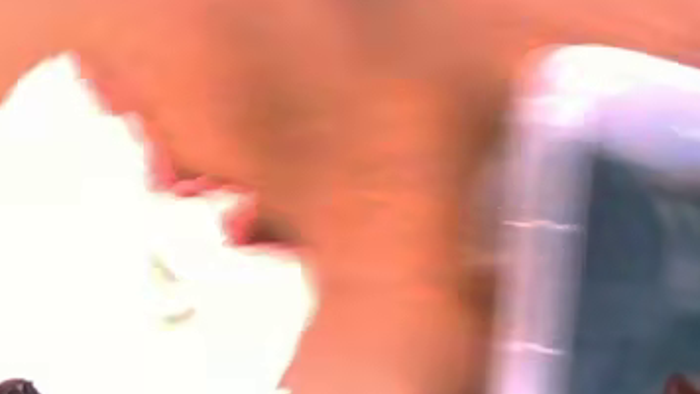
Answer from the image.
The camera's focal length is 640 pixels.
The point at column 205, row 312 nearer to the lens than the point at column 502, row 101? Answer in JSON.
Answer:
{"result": true}
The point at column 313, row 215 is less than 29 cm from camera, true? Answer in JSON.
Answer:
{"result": false}
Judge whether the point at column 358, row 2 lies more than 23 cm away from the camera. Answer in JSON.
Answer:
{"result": true}
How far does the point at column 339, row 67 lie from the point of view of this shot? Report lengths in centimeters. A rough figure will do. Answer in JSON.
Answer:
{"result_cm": 42}
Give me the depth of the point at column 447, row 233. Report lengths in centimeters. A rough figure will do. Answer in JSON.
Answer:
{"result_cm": 41}
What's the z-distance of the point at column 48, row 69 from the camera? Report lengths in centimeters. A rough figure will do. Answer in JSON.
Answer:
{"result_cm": 38}
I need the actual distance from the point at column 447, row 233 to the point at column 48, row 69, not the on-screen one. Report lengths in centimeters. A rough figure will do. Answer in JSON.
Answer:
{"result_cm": 27}
